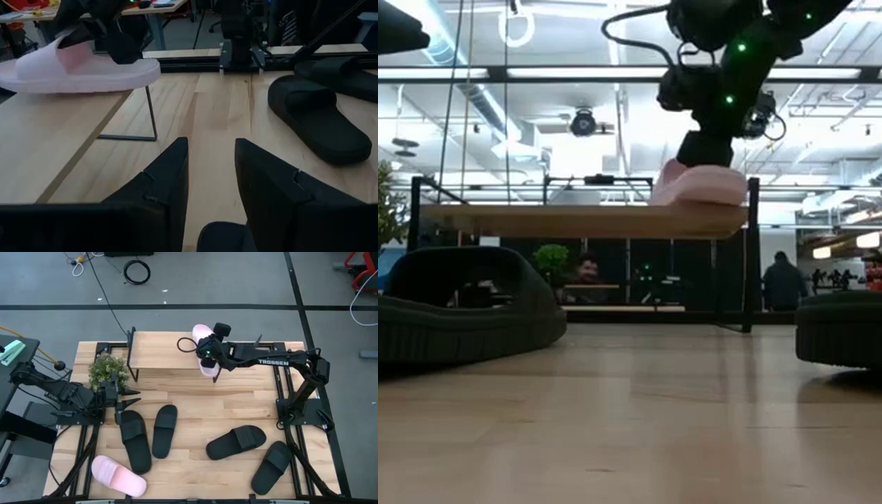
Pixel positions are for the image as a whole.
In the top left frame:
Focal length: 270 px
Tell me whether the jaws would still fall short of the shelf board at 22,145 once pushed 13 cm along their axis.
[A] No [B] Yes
[B]
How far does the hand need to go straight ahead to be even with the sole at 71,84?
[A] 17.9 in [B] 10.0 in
[B]
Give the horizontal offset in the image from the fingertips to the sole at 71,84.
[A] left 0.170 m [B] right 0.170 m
[A]
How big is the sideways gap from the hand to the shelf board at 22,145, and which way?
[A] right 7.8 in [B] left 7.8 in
[B]
